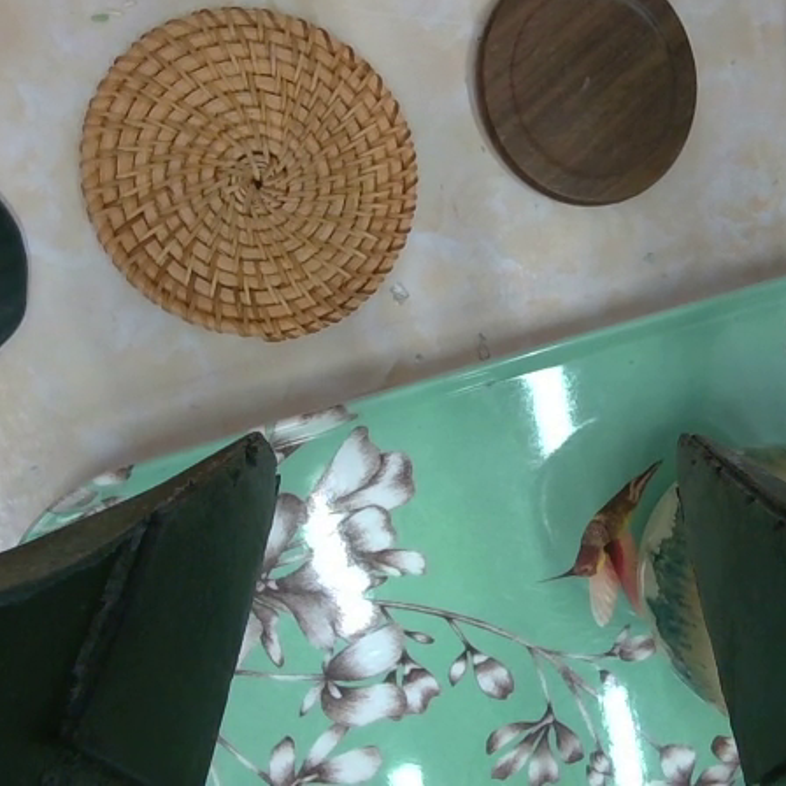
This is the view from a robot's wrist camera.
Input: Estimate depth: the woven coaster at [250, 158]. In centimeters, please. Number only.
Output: 22.5
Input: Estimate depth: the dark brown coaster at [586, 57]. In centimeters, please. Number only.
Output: 25.4
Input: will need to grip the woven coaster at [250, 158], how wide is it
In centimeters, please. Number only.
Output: 10.6
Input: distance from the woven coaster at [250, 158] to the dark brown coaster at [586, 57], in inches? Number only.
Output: 5.1
